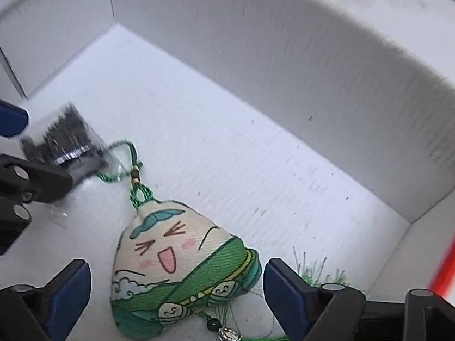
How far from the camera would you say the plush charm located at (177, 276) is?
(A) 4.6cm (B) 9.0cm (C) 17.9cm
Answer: C
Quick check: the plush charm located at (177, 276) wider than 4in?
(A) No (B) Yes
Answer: A
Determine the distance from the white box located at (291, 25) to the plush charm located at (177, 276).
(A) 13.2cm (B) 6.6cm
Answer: A
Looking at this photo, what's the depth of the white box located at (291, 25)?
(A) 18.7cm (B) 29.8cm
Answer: A
